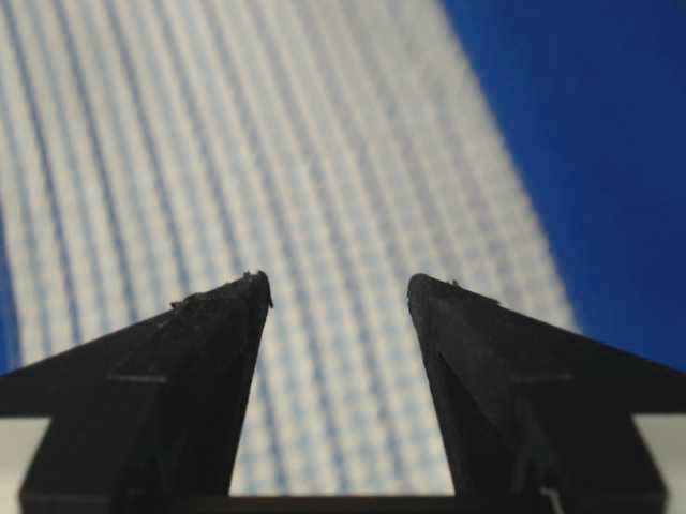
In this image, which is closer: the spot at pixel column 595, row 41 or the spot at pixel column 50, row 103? Going with the spot at pixel column 50, row 103.
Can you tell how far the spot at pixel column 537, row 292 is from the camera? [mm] The spot at pixel column 537, row 292 sits about 373 millimetres away.
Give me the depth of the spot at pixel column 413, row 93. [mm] 407 millimetres or so.
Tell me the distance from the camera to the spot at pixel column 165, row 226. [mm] Approximately 361 millimetres.
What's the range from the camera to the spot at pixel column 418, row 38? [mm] Roughly 421 millimetres from the viewpoint.
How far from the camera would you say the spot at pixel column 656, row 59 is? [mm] Roughly 441 millimetres from the viewpoint.
